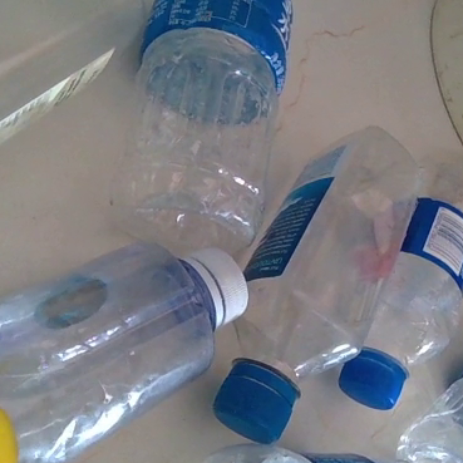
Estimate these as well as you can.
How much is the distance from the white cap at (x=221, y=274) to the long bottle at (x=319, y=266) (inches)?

about 1.8 inches

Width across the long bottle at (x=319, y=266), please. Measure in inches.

about 2.3 inches

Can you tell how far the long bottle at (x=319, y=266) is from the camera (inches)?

about 8.2 inches

